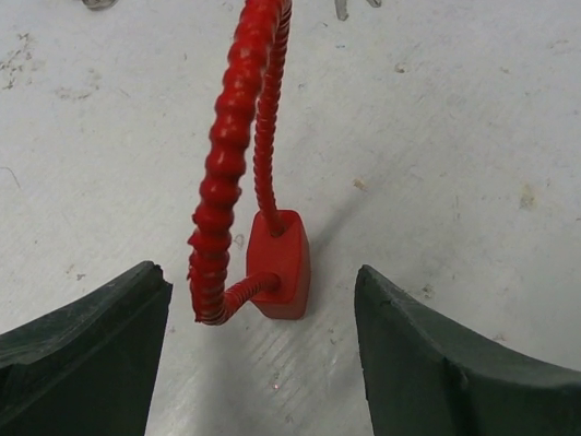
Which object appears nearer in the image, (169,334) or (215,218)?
(215,218)

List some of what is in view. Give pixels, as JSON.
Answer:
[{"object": "red cable lock", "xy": [232, 139]}]

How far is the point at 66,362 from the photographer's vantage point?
0.08 m

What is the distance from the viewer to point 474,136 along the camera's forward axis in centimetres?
20.4

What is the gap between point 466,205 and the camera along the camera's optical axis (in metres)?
0.19

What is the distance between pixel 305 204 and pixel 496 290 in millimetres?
81

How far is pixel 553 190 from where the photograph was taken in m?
0.19

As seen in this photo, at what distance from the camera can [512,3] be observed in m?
0.23

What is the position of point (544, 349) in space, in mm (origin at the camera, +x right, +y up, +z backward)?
(90, -47, -170)

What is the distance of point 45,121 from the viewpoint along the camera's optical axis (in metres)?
0.24

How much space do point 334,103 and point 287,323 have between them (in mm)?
102

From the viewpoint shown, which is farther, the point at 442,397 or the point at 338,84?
the point at 338,84

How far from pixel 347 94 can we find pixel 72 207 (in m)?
0.14

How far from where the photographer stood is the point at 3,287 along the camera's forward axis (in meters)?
0.20

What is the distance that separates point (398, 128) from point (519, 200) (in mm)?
58

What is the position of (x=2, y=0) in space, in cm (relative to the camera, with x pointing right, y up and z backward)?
(-17.2, 13.0, -27.4)

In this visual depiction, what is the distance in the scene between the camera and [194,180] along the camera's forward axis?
0.697ft

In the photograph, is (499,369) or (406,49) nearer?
(499,369)
